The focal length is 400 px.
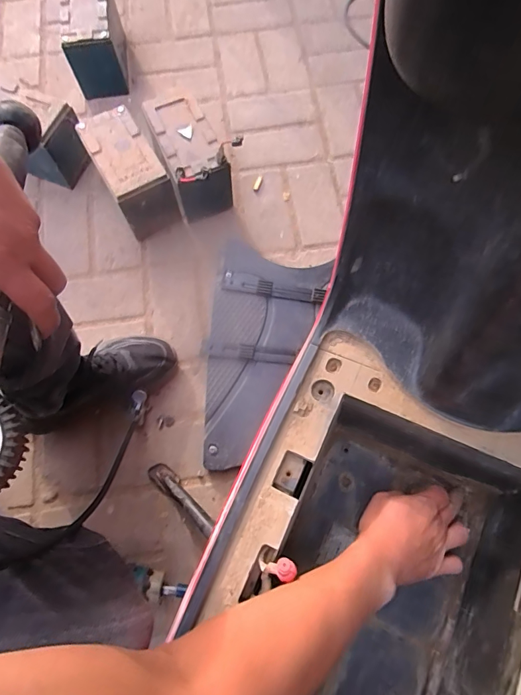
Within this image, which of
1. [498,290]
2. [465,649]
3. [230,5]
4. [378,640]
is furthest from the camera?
[230,5]

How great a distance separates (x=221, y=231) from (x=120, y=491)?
0.52 m

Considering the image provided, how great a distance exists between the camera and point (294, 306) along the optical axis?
717mm

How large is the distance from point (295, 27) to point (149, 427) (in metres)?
0.95

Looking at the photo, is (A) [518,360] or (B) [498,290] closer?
(B) [498,290]

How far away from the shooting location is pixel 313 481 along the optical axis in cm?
52.3

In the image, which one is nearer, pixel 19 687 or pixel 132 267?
pixel 19 687

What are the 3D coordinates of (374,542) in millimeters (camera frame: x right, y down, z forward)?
(111, 190, 396)

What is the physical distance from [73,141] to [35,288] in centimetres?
64.9

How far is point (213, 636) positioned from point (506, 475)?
12.51 inches

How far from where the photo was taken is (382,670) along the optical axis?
445 millimetres

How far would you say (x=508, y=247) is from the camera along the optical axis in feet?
0.81

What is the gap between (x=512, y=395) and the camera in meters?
0.34

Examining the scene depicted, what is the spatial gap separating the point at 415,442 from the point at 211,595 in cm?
25.8

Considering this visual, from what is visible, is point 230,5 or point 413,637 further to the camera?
point 230,5

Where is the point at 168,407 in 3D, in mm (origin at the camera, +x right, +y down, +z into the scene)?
(-158, 102, 683)

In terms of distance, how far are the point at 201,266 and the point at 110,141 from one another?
0.26 meters

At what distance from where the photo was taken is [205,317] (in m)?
0.74

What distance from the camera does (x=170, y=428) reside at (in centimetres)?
67.2

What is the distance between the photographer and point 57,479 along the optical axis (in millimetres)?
655

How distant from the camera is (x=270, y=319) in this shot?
2.341 feet

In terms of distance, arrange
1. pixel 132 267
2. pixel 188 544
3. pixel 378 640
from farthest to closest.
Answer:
pixel 132 267, pixel 188 544, pixel 378 640

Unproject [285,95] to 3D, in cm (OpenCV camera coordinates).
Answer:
(5.2, -54.5, 87.1)
